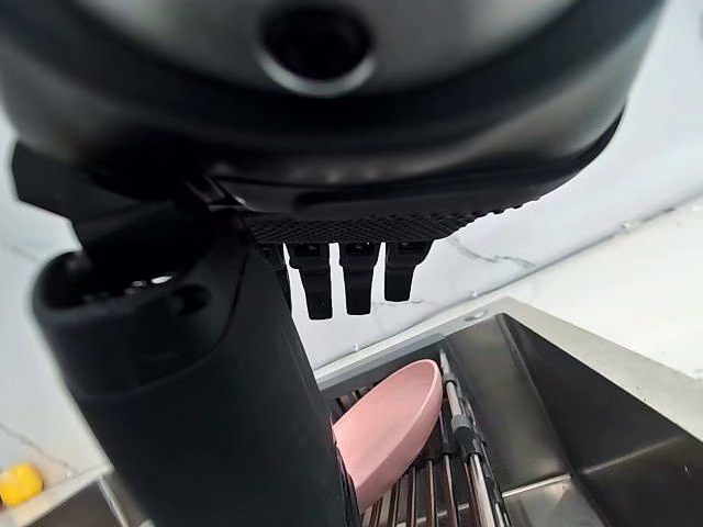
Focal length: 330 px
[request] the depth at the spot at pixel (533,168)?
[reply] 63 millimetres.
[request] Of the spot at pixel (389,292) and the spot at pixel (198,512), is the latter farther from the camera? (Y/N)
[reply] N.
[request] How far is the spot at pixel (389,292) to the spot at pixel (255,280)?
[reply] 126 millimetres.
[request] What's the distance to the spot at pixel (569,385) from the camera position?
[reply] 223 millimetres.
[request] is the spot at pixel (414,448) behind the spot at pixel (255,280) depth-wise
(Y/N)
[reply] Y.
